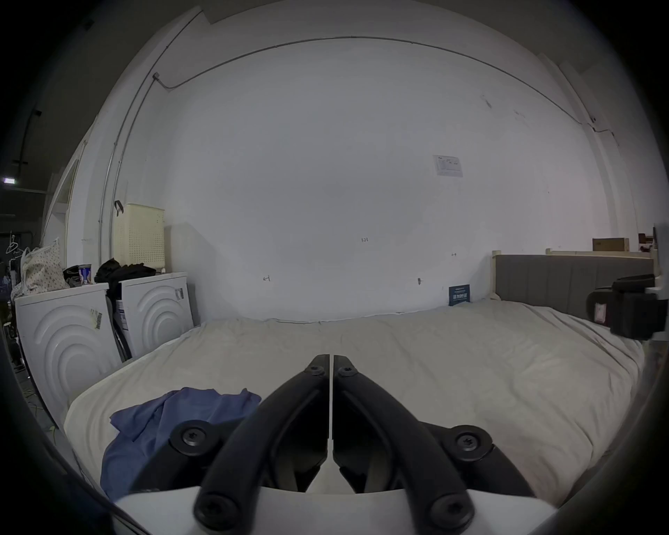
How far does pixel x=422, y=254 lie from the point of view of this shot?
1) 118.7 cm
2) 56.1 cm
1)
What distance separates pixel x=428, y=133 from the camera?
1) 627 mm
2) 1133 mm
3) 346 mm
2)
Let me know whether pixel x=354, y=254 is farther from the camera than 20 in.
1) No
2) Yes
2)
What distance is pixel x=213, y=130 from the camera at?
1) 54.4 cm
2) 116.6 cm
2)
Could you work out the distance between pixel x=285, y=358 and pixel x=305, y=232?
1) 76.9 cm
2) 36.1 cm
1)
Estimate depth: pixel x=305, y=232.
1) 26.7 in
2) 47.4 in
2)
